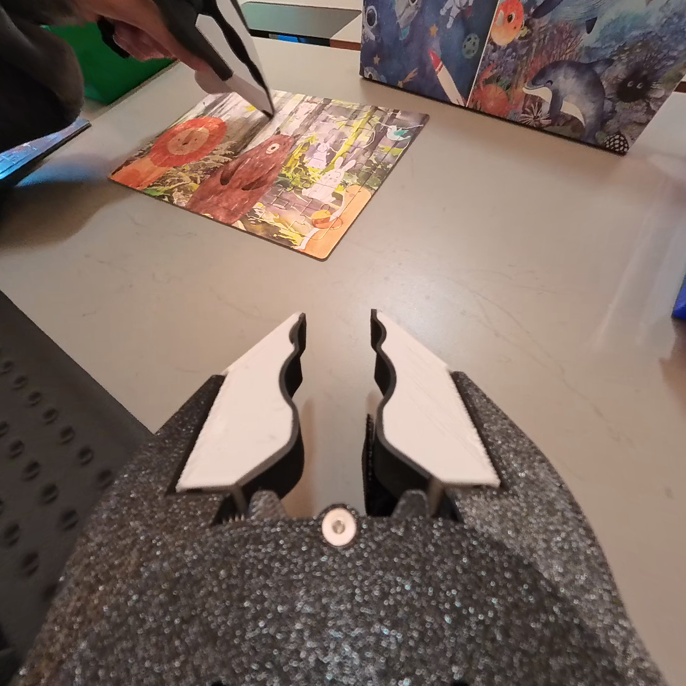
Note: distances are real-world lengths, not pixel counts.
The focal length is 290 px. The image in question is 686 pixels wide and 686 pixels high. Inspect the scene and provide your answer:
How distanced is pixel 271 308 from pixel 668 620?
26.2cm

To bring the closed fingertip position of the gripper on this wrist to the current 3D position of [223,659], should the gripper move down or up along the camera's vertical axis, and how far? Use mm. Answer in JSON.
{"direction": "down", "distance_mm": 57}

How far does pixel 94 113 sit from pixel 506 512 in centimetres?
63.6

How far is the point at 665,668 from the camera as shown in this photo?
4.62 inches

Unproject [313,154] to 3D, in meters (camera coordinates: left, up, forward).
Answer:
(0.031, 0.197, 0.301)

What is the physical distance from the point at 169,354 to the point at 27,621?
0.486 feet

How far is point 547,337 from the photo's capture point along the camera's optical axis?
18.5 centimetres

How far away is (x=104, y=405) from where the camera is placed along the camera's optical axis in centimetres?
19.3

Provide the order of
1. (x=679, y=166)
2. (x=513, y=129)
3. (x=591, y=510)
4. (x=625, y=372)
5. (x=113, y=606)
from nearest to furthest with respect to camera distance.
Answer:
(x=113, y=606) → (x=591, y=510) → (x=625, y=372) → (x=679, y=166) → (x=513, y=129)

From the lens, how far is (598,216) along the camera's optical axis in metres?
0.221

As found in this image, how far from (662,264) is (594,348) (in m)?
0.087

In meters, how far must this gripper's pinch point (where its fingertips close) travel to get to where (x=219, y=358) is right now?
0.109

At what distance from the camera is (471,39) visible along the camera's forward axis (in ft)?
0.878

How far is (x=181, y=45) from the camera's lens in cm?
26.3

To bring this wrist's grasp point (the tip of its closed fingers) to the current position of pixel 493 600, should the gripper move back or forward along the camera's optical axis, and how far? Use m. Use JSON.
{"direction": "back", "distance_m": 0.109}

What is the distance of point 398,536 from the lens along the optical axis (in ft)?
0.165

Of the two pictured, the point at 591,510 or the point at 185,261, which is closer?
the point at 591,510

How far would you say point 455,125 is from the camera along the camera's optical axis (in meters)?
0.293

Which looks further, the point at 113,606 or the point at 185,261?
the point at 185,261

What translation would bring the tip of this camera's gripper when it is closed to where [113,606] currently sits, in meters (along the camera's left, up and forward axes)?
(0.033, -0.054, -0.110)

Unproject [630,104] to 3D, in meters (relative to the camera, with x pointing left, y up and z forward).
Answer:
(-0.225, 0.187, 0.226)

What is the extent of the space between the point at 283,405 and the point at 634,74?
34.9 centimetres

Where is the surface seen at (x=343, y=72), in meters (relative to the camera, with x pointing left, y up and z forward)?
(0.000, 0.349, 0.371)

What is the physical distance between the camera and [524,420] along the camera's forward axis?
0.542ft

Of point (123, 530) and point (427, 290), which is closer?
point (123, 530)

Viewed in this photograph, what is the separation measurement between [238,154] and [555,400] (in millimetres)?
373

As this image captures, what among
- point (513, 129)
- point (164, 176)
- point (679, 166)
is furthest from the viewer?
point (164, 176)
